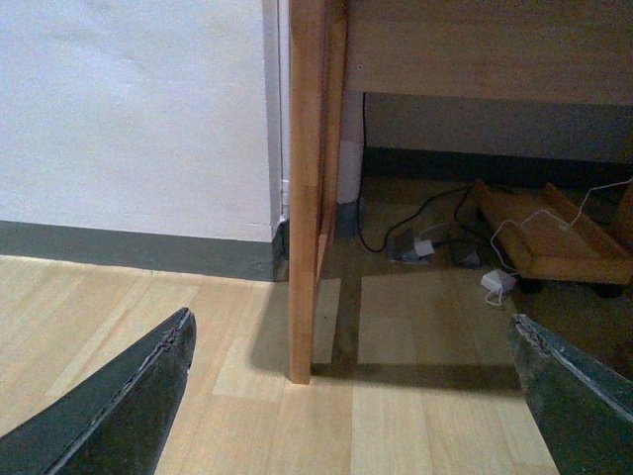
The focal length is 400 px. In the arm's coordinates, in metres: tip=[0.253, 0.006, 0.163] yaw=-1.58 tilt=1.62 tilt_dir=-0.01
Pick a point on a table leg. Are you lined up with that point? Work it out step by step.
Table leg: at (305, 197)
Going straight down, the gripper lands: below the image
Offset right in the image ≈ -0.018 m
Offset up in the image ≈ 0.384 m
Image right, in the arm's axes = (cos(yaw), sin(yaw)) = (cos(-1.58), sin(-1.58)) = (-0.009, -1.000)
Image up, in the arm's axes = (-sin(yaw), cos(yaw)) = (1.000, -0.009)
Move = offset right · image right + offset up · image up = -0.018 · (-0.009, -1.000) + 0.384 · (1.000, -0.009) = (0.384, 0.015) m
New position = tip + move = (0.253, 0.006) + (0.384, 0.015) = (0.637, 0.021) m
Distance to move = √(0.384² + 0.015²) = 0.384 m
Lined up (within 0.02 m)? 0.384 ≥ 0.02, so no
